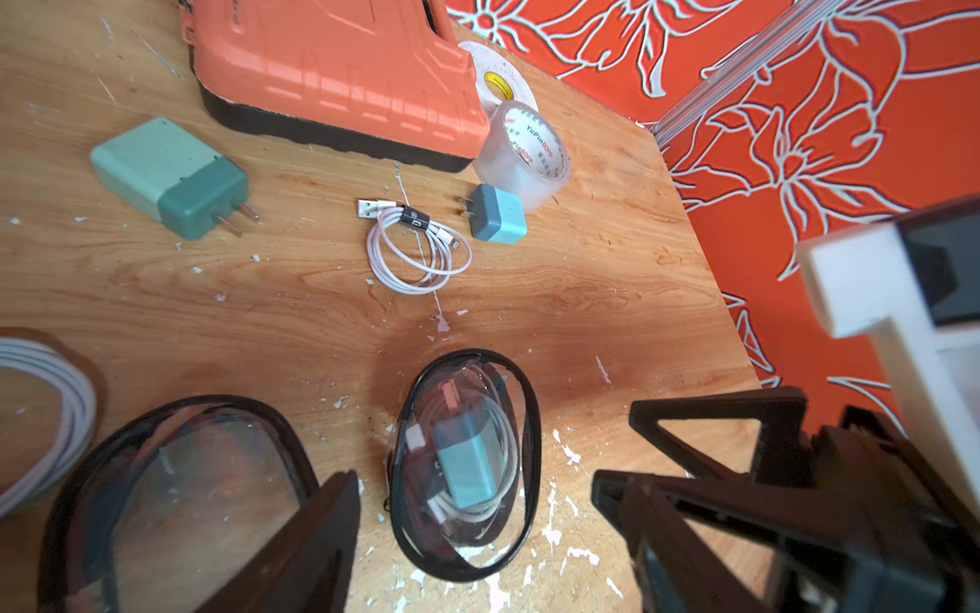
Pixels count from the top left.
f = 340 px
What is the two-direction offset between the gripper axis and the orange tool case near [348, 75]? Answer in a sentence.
To point right at the orange tool case near [348, 75], I need to shift 91 mm to the left and 106 mm up.
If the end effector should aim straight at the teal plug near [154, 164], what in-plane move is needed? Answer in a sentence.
Lining the jaws up with the teal plug near [154, 164] requires a translation of 162 mm to the left and 67 mm up.
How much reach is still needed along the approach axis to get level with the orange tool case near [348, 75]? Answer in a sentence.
The fingertips would come level with the orange tool case near [348, 75] after a forward move of 184 mm.
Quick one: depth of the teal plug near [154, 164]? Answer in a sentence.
The camera sees the teal plug near [154, 164] at a depth of 163 mm.
